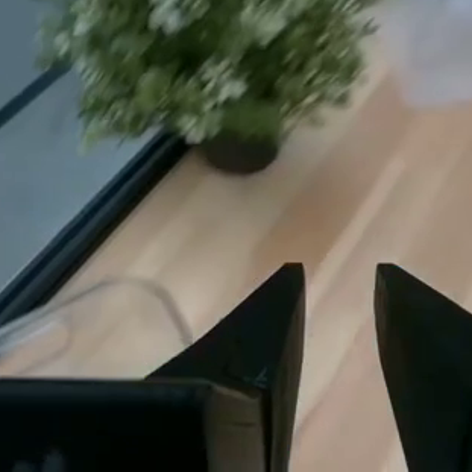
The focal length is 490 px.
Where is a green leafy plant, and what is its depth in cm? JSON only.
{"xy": [207, 26], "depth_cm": 23.3}
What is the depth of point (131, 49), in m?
0.236
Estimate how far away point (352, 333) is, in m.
0.297
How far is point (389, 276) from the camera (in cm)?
10.1
